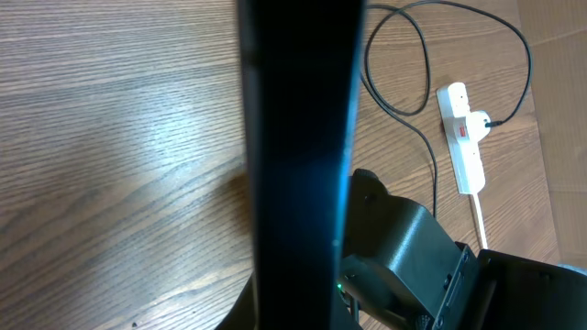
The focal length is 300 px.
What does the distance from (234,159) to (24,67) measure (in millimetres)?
195

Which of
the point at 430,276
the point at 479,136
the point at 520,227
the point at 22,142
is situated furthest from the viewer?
the point at 520,227

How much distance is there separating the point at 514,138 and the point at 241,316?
2.702 ft

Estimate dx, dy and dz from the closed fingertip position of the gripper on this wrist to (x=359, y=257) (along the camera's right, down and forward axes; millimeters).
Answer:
(31, 8, 41)

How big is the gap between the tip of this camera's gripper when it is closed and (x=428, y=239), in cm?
7.7

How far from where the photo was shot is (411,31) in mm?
504

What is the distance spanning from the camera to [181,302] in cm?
30.1

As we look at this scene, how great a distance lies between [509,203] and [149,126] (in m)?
0.743

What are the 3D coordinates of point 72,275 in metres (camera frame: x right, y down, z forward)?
(-0.192, 0.095, 0.256)

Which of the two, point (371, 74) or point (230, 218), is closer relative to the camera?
point (230, 218)

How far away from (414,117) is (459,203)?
7.92 inches

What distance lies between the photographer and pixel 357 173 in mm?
170

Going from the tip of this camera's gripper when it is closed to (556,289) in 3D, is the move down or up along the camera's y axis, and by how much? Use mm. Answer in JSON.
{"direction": "down", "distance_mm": 27}

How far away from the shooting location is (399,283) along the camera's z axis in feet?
0.436

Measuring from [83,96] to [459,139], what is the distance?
21.42 inches

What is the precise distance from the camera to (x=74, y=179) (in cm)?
25.9

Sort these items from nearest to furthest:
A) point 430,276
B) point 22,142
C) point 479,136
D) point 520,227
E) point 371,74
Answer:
point 430,276 → point 22,142 → point 371,74 → point 479,136 → point 520,227

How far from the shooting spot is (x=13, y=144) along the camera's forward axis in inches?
9.40

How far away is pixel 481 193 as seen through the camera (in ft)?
1.982

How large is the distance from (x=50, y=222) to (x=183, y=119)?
0.475 ft

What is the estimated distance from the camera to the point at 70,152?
25.8cm

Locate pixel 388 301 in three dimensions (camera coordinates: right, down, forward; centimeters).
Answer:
(5.1, 7.4, 16.2)

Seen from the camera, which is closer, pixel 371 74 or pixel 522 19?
pixel 371 74

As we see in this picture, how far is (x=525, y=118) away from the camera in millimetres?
723

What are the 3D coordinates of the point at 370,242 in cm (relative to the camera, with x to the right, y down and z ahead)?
(3.4, 3.5, 13.6)

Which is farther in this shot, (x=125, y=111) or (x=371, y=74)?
(x=371, y=74)

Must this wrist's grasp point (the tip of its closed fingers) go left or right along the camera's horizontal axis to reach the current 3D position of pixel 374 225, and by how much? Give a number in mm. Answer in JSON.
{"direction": "right", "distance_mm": 38}
